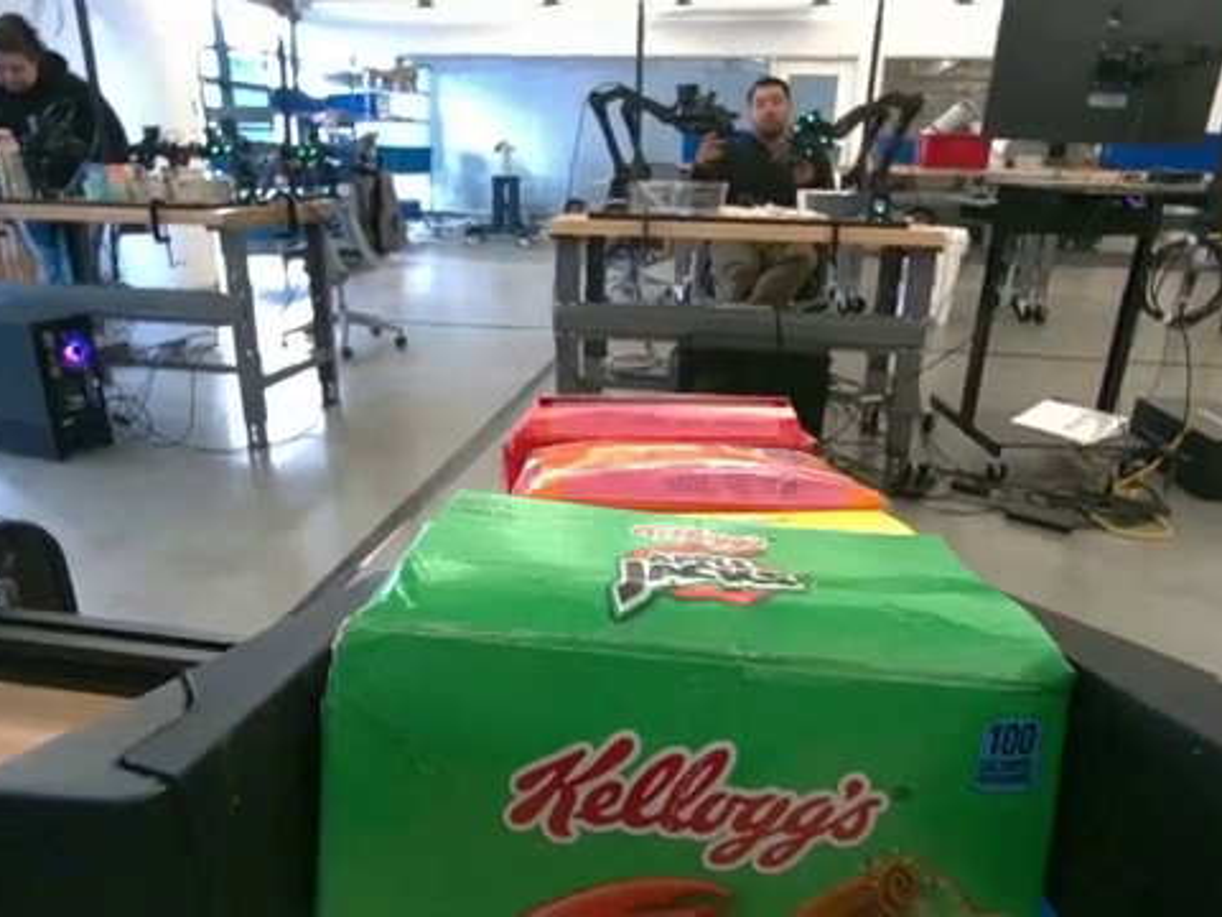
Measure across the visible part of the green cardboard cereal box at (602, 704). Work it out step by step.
Actual size ~ 7.0 cm
Edges: (327, 704), (1065, 704)
Size in pixels = 1065 - 327 = 738 px
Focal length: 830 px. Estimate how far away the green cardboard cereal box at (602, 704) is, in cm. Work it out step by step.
Depth = focal length * actual size / size in pixels = 830 * 7.0 / 738 = 7.9 cm
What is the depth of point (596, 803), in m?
0.076
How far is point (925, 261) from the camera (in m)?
2.612
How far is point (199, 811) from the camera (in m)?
0.062
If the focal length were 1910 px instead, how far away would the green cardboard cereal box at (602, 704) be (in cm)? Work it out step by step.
Depth = focal length * actual size / size in pixels = 1910 * 7.0 / 738 = 18.1 cm
